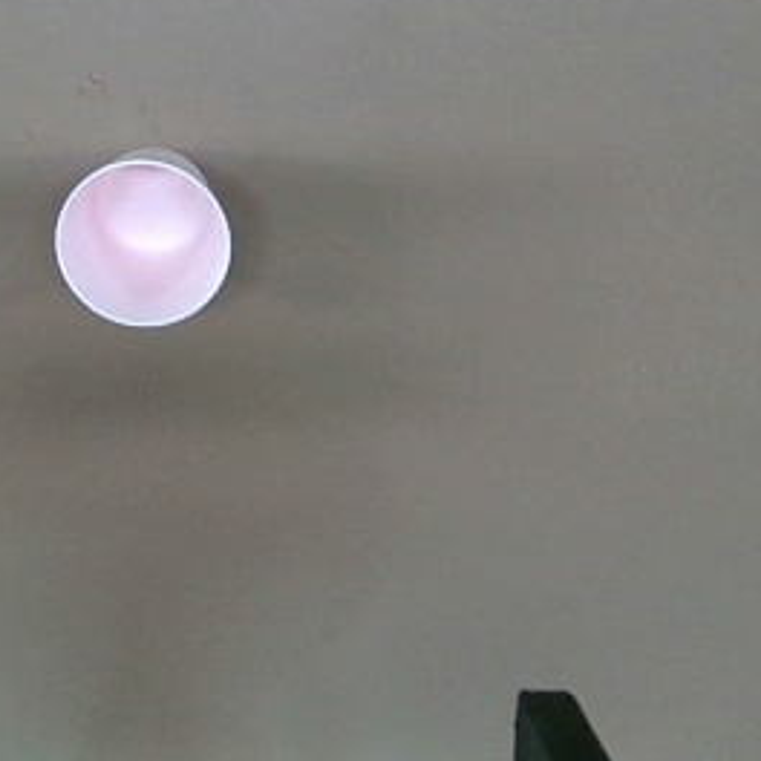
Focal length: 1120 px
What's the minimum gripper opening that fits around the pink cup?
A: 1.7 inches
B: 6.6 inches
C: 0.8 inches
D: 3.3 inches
D
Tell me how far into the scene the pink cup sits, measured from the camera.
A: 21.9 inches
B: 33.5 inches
A
